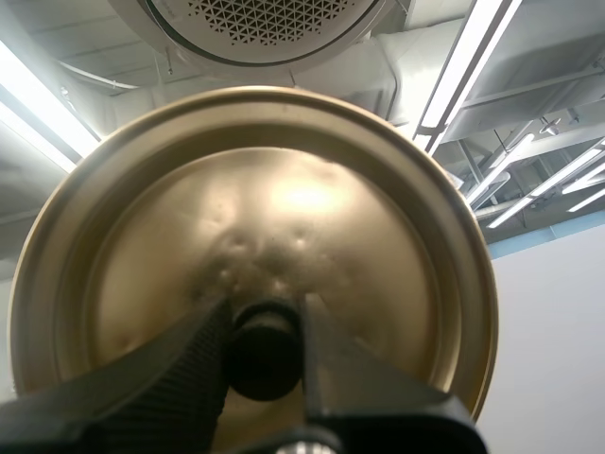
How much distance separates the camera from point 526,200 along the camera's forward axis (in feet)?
16.444

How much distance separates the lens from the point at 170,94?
2361 millimetres

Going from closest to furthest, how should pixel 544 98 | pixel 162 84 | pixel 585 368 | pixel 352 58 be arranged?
pixel 585 368 < pixel 352 58 < pixel 162 84 < pixel 544 98

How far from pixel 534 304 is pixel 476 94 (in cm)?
221.3

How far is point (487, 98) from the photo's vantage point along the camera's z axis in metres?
2.497

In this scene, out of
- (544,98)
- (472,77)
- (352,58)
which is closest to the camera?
(472,77)

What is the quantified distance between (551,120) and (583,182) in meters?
2.371

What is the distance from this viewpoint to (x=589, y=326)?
56.5 cm

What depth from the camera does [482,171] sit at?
4.261m

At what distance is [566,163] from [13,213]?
5.500 m

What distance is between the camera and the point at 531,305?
57.7 cm

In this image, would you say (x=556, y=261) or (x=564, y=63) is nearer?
(x=556, y=261)

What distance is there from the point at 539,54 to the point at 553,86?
0.538m

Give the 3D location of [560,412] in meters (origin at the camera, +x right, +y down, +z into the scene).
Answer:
(0.359, 0.268, 0.522)

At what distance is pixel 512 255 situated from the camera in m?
0.610

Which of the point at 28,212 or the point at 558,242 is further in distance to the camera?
the point at 28,212

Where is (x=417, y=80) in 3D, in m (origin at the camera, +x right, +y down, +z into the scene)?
(0.620, -0.834, 2.099)

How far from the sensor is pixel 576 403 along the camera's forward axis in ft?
1.727

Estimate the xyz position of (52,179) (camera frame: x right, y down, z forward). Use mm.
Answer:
(-1442, -264, 2045)

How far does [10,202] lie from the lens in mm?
2140

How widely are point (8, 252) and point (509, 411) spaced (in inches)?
124.68

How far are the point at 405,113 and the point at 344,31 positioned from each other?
1377 millimetres

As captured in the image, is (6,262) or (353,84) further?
(6,262)
